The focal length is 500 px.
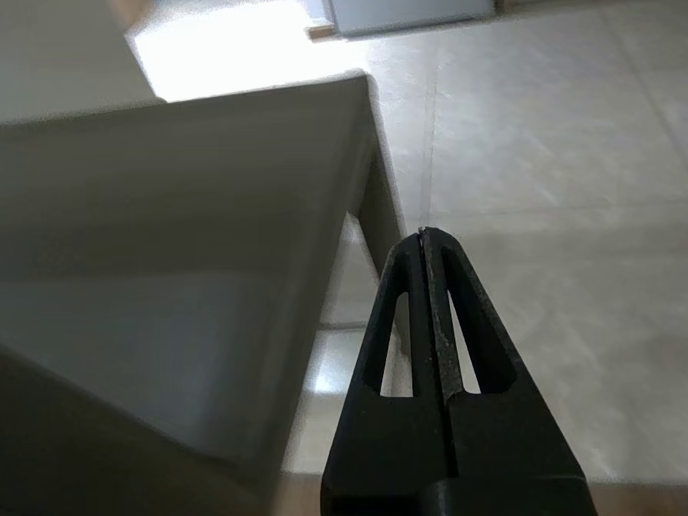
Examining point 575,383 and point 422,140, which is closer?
point 575,383

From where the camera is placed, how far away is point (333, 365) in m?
0.908

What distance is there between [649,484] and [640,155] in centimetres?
80.3

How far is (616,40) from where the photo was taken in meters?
1.529

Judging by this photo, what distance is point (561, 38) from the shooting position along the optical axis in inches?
63.51

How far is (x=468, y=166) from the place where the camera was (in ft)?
4.099

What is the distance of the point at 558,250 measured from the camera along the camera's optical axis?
988mm

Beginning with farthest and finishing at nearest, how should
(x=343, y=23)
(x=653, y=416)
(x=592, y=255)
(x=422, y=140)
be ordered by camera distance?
1. (x=343, y=23)
2. (x=422, y=140)
3. (x=592, y=255)
4. (x=653, y=416)

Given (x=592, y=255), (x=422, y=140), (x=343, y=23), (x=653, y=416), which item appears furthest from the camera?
(x=343, y=23)

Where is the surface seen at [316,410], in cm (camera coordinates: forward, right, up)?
(85.3, -4.6, -26.2)

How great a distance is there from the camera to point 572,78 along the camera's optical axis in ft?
4.699

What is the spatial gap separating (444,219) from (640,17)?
114.1 centimetres

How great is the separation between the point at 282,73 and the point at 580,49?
1049 millimetres

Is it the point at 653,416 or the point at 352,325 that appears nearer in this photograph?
the point at 653,416

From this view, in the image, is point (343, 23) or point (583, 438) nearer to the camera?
point (583, 438)

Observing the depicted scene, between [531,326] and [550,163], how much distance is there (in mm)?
502

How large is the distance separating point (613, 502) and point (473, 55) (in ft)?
4.730

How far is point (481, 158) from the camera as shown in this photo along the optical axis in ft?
4.141

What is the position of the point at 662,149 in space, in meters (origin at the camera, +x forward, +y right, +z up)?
(1.139, 0.772, 0.264)

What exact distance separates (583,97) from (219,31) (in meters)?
1.661

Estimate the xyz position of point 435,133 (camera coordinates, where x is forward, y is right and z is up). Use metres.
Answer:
(1.382, 0.260, 0.348)

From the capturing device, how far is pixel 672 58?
1393 mm

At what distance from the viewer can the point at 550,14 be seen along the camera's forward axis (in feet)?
5.739
